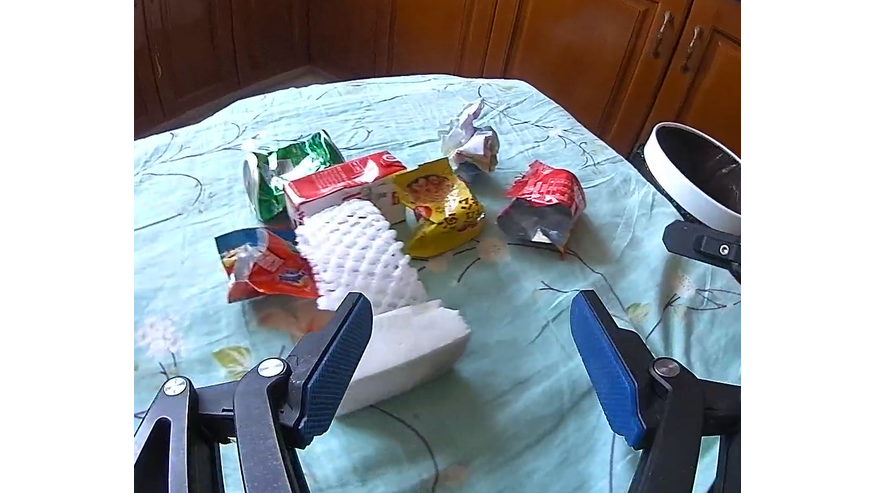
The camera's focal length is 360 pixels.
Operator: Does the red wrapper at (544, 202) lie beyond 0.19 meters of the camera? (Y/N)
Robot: Y
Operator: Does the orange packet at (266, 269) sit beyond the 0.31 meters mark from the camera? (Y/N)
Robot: N
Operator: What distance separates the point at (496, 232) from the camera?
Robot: That's 0.283 meters.
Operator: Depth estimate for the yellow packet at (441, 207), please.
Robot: Roughly 0.243 meters from the viewpoint.
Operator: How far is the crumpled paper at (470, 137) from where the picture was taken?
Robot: Estimated at 0.281 meters.
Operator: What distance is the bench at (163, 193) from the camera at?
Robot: Depth: 0.265 meters.
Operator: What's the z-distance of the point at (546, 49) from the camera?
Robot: Estimated at 0.749 meters.
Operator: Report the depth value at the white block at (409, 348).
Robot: The white block at (409, 348) sits about 0.160 meters away.
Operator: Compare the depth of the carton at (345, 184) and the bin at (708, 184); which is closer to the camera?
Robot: The carton is nearer.
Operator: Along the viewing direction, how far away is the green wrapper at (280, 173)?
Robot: Depth: 0.267 meters.
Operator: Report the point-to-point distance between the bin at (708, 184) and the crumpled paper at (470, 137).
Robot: About 0.418 meters, straight-line.
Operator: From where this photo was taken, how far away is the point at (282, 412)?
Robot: About 0.071 meters from the camera.
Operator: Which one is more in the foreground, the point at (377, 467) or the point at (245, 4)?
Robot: the point at (377, 467)
